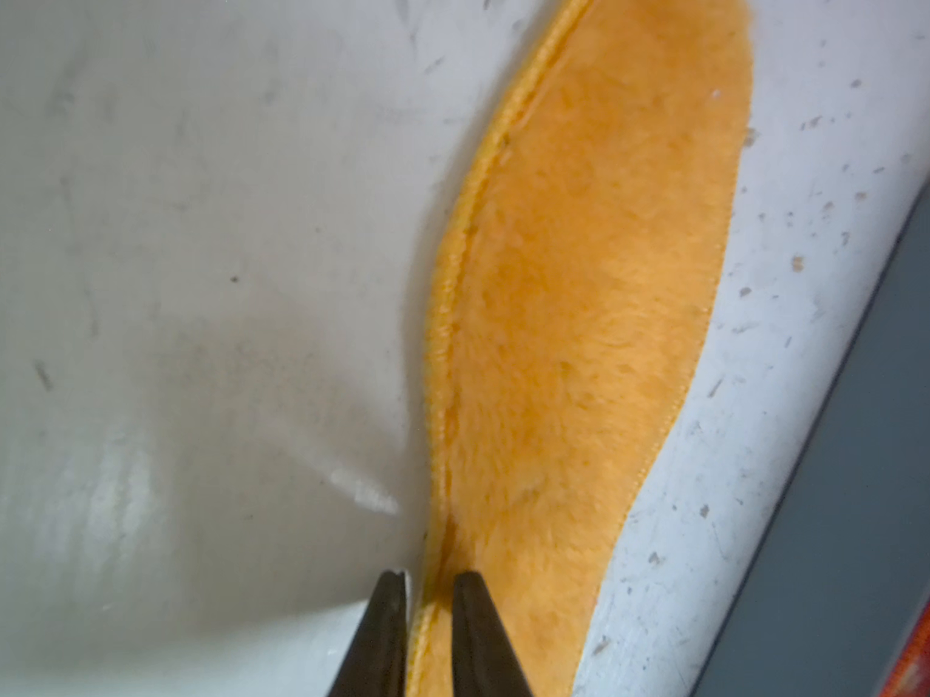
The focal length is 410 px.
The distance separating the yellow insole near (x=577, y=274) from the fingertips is 7.7 cm.
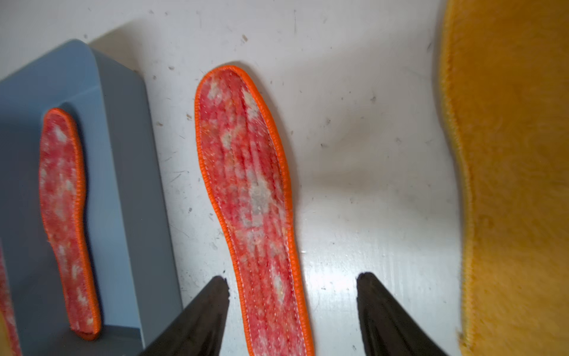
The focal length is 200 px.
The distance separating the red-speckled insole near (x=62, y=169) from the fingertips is 27.0 cm.
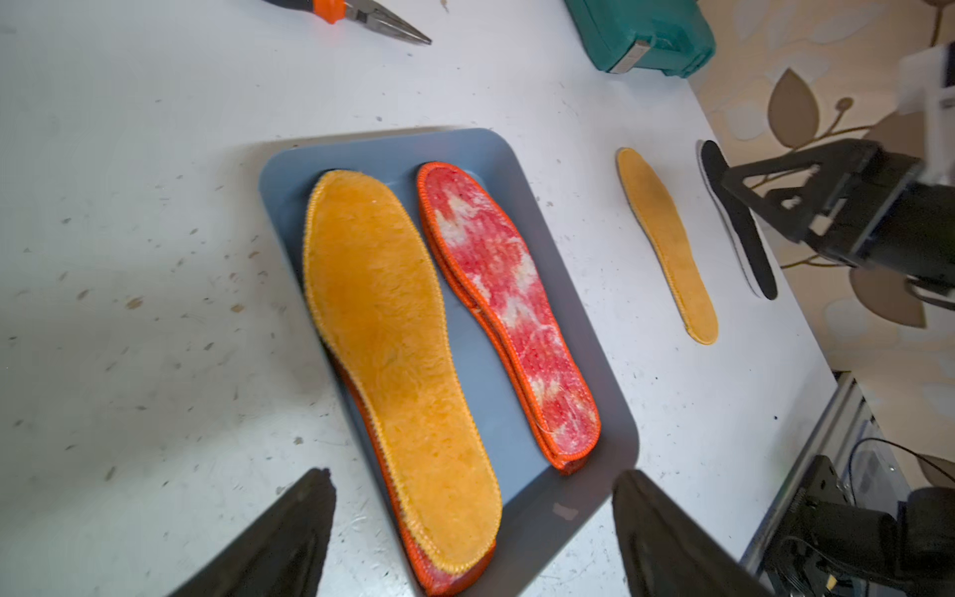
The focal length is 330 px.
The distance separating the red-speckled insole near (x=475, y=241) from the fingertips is 18.3 cm.
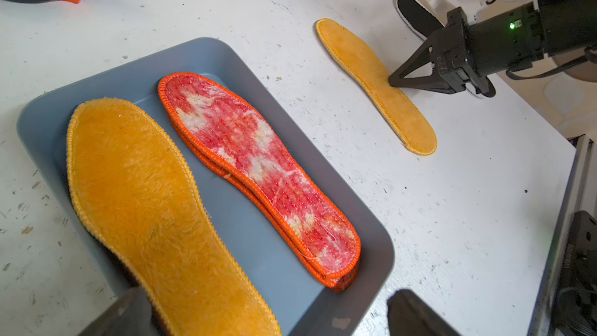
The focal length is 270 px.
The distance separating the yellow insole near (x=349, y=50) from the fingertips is 36.9 cm.
